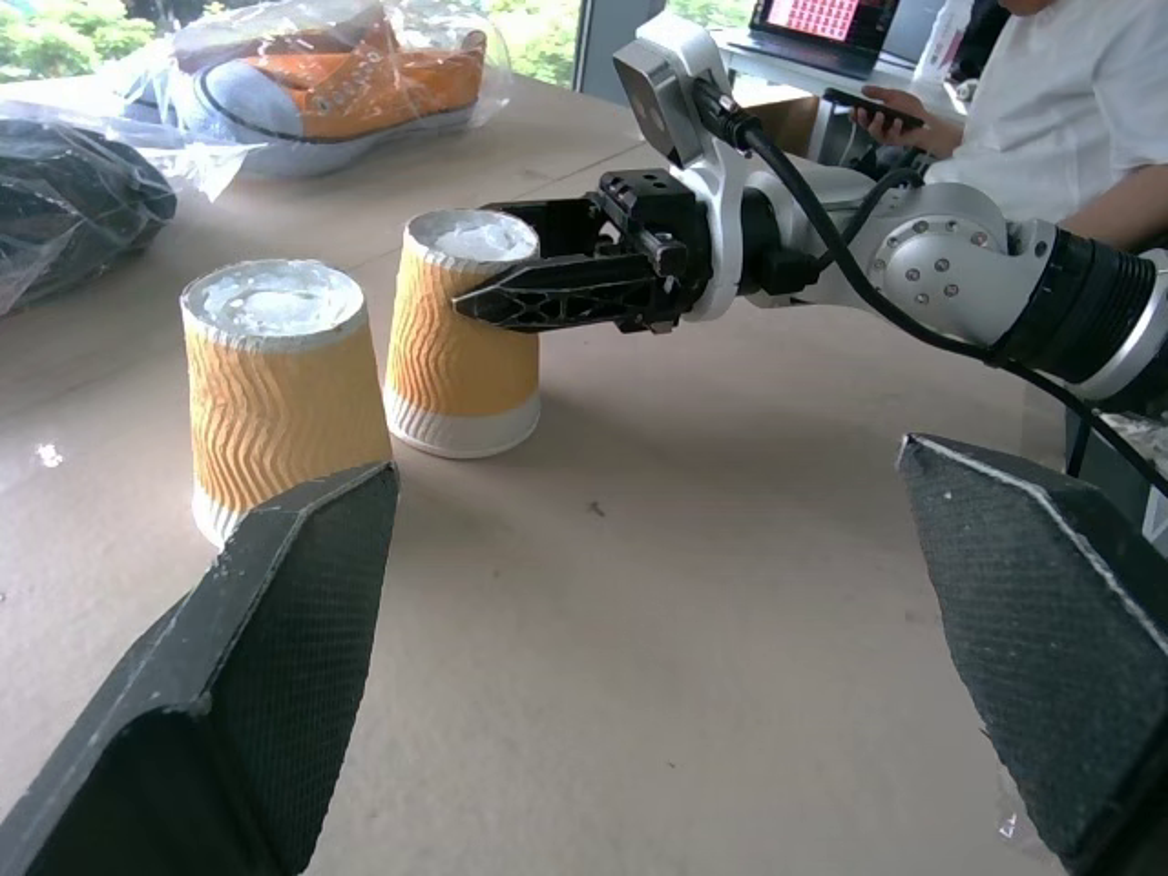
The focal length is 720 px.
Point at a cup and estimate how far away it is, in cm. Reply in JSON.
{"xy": [285, 406], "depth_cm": 22.5}
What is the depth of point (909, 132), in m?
1.142
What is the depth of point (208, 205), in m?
0.449
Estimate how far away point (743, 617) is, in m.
0.256
